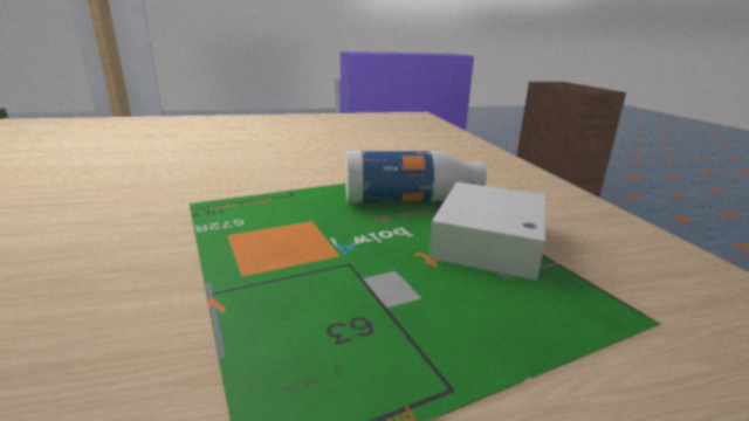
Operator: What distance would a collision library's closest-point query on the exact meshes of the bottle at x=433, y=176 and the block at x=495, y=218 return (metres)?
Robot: 0.011 m
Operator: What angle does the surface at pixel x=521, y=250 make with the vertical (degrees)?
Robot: 0 deg
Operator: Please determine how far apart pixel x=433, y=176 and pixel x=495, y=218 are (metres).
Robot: 0.104 m
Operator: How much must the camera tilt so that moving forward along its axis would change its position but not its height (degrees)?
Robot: 23 deg
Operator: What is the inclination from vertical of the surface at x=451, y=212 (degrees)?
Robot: 90 deg
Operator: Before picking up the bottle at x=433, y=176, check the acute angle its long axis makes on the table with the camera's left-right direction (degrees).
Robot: 6 deg
